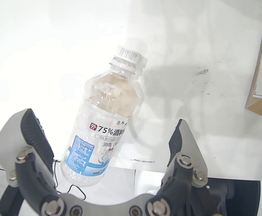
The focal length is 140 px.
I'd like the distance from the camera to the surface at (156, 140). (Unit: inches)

Roughly 9.6 inches from the viewpoint.

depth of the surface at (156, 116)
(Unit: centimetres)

Roughly 23.5 centimetres from the viewpoint.

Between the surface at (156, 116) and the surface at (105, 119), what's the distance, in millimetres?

Estimated: 105 millimetres.

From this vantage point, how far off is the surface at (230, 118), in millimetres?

The depth is 231 millimetres.

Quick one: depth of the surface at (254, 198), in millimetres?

Roughly 490 millimetres from the viewpoint.

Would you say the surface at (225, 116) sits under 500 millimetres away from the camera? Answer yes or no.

Yes.

